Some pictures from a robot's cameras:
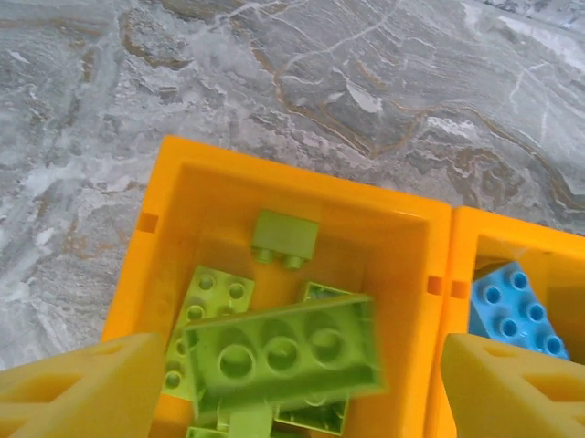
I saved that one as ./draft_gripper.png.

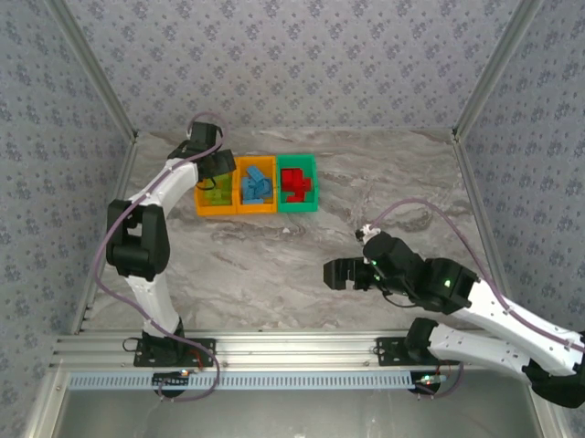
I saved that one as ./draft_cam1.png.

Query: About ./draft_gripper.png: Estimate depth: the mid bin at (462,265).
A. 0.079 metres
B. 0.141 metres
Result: B
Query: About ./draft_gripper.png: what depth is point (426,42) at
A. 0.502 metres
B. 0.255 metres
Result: B
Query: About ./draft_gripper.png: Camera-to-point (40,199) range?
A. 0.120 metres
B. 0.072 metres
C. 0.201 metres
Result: C
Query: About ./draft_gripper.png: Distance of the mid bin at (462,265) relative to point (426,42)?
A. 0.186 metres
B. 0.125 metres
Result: A
